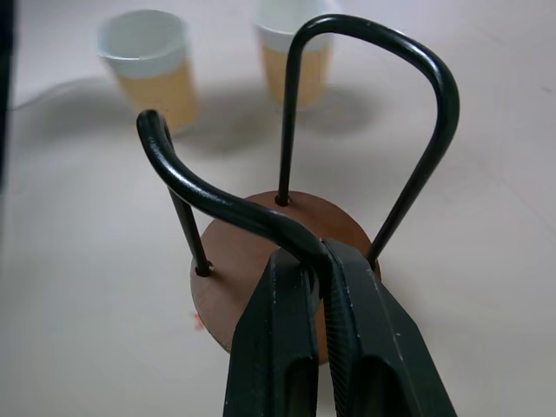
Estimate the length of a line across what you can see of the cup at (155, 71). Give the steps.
Physical size ≈ 6.0 cm
Opposite edges: (116, 77), (191, 66)
Apparent size = sqrt((191 - 116)^2 + (77 - 66)^2) = 76 px
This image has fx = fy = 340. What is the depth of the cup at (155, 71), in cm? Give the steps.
Distance from the camera = focal length * physical size / apparent size = 340 * 6.0 / 76 = 26.8 cm
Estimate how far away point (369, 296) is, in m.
0.068
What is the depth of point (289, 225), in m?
0.072
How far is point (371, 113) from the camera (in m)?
0.325
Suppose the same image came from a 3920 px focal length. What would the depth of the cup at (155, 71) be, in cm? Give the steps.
Distance from the camera = focal length * physical size / apparent size = 3920 * 6.0 / 76 = 309.5 cm
